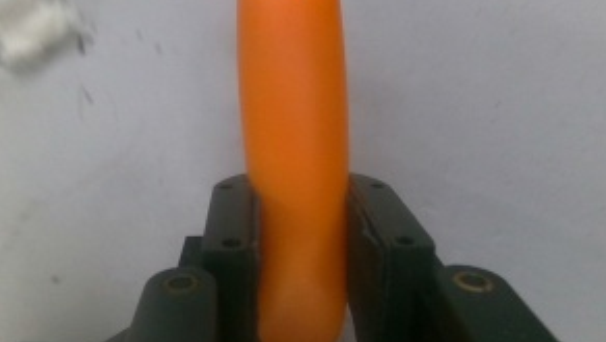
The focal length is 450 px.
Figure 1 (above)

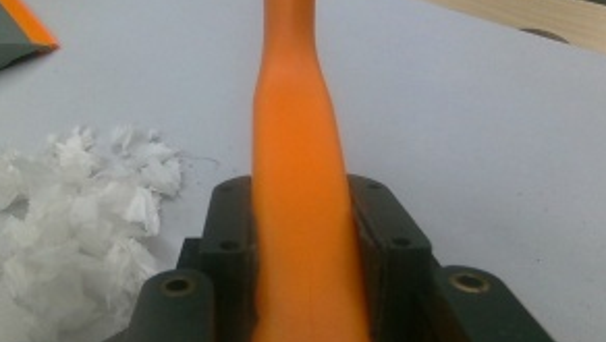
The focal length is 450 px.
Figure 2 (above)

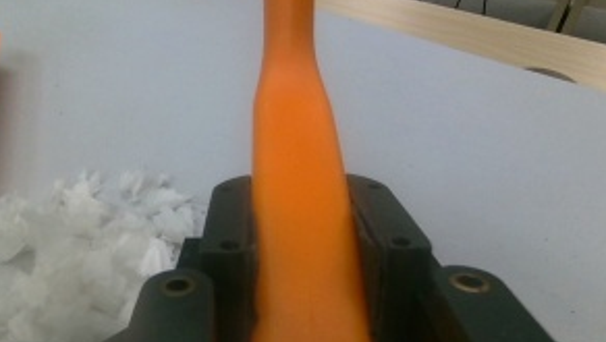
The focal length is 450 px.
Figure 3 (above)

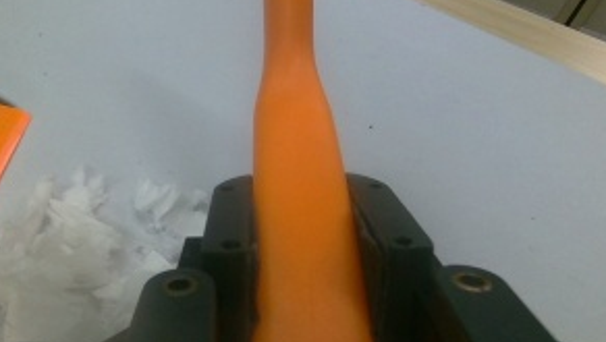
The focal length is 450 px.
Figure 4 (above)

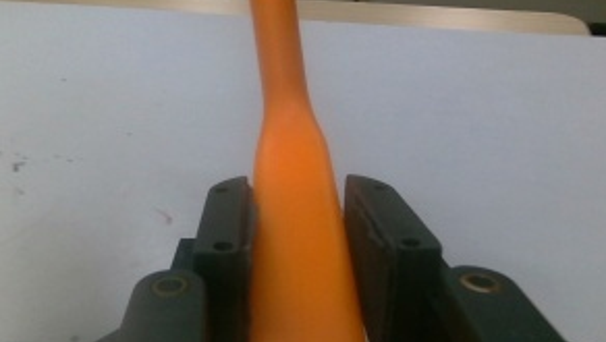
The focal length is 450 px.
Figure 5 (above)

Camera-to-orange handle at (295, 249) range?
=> roughly 8.9cm
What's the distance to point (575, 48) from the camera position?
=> roughly 32.4cm
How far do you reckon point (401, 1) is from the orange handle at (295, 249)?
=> roughly 144.4cm
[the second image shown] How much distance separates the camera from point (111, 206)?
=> roughly 22.3cm
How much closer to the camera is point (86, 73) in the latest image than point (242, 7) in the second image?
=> 4.8cm
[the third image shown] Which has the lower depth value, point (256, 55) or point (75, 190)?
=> point (75, 190)
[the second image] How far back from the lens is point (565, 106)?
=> roughly 27.8cm
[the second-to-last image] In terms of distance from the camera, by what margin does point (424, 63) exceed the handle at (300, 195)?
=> roughly 17.6cm
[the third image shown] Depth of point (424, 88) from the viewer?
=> roughly 31.9cm
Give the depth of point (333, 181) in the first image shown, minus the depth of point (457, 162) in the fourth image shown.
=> -12.9cm
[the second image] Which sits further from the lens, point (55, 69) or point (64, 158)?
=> point (55, 69)
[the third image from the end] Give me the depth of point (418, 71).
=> roughly 33.2cm
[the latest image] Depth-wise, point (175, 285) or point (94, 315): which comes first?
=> point (175, 285)
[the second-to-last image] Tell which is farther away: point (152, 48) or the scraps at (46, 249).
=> point (152, 48)
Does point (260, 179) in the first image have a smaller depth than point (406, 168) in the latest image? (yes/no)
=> yes
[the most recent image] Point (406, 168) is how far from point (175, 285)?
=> roughly 17.6cm
